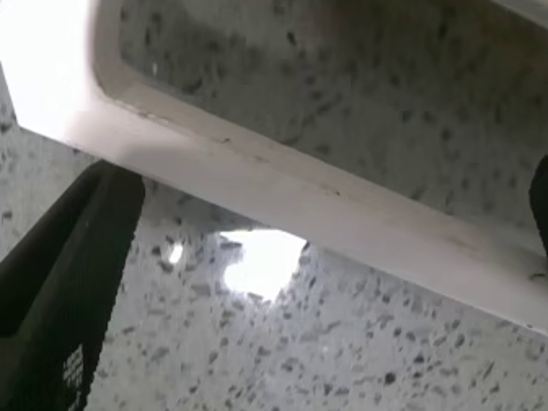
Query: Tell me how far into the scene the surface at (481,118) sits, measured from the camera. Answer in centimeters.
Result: 12.8
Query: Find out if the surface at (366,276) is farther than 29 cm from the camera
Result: nope
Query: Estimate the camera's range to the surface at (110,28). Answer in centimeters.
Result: 9.4
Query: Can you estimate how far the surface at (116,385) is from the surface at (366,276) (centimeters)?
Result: 8.1
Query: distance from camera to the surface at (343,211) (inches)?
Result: 4.1
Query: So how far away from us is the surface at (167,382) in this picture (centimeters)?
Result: 15.8
